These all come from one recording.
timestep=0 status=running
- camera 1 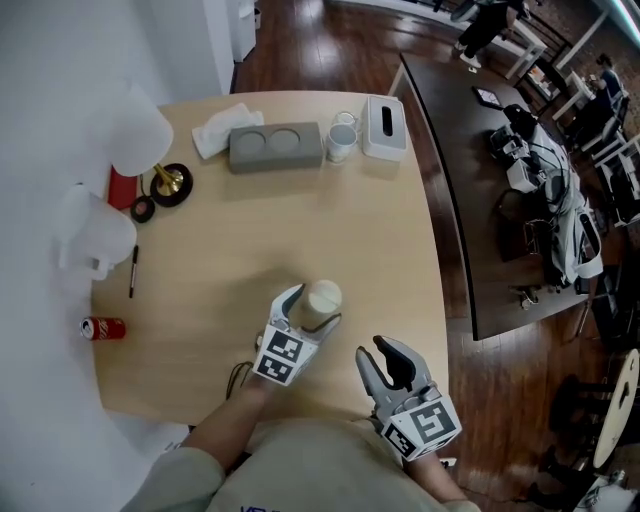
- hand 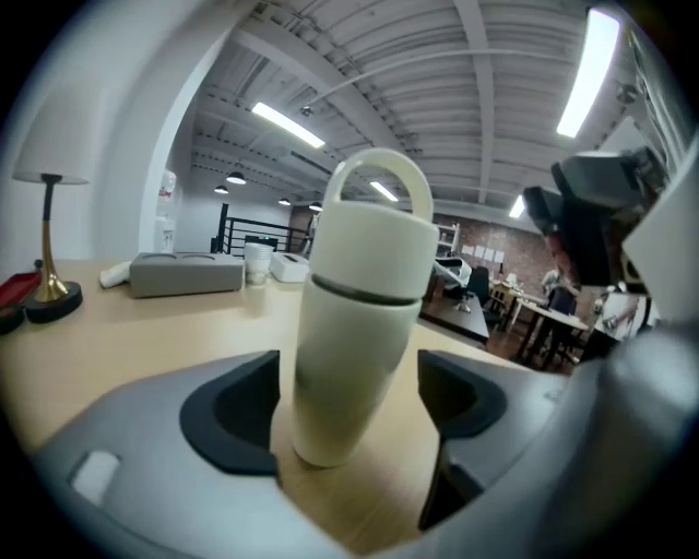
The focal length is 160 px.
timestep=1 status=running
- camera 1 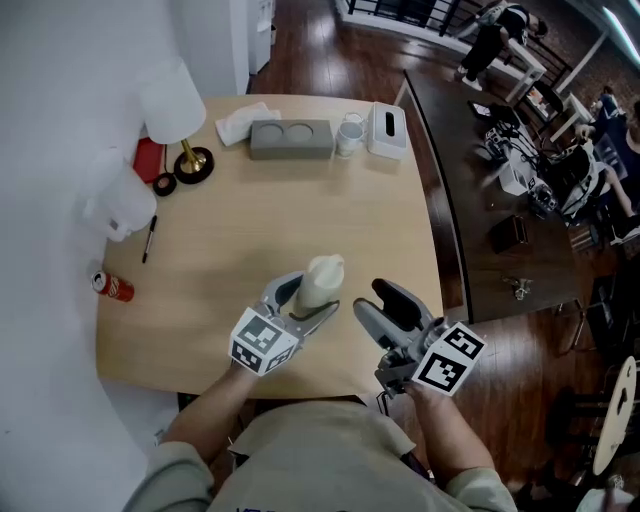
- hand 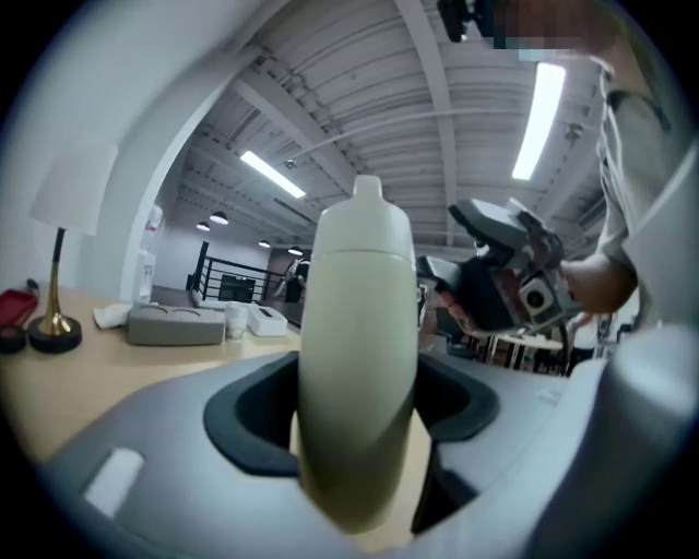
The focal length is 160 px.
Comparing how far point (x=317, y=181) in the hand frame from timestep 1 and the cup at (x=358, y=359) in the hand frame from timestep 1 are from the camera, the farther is point (x=317, y=181) in the hand frame from timestep 1.
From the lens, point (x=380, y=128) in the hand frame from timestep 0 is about 6.4 ft away.
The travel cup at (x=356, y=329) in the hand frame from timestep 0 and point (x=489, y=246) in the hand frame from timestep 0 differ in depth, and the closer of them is the travel cup at (x=356, y=329) in the hand frame from timestep 0.
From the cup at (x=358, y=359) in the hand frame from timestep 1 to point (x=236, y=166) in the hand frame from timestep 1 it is 12.5 ft.
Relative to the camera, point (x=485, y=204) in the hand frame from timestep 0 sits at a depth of 10.8 ft.
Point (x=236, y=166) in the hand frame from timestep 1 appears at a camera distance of 8.0 ft.
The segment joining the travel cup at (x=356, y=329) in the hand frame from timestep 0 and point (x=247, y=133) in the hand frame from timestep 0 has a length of 14.5 ft.
